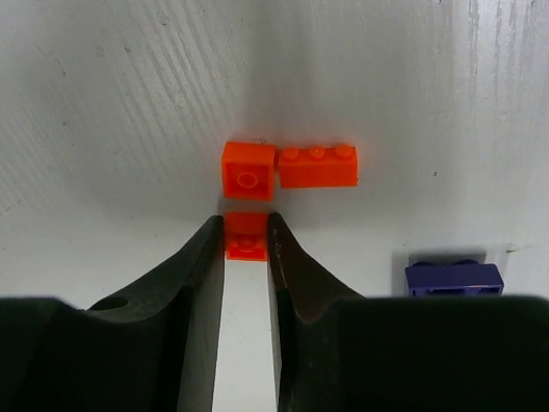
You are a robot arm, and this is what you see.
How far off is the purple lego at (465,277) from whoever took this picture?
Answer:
5.6 in
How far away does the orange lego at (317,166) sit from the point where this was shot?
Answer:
4.8 in
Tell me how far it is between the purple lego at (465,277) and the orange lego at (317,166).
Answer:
2.7 in
